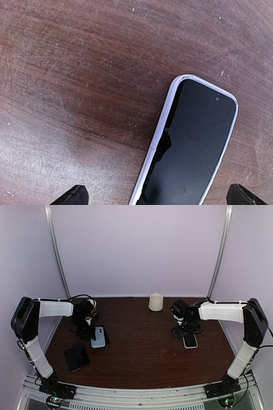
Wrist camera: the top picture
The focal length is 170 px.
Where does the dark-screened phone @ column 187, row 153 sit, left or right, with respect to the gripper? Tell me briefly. Measured against the claw, the dark-screened phone @ column 187, row 153 lies right.
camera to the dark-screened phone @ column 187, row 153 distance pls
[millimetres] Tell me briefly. The z-distance from the camera to the dark-screened phone @ column 187, row 153 is 148 mm.
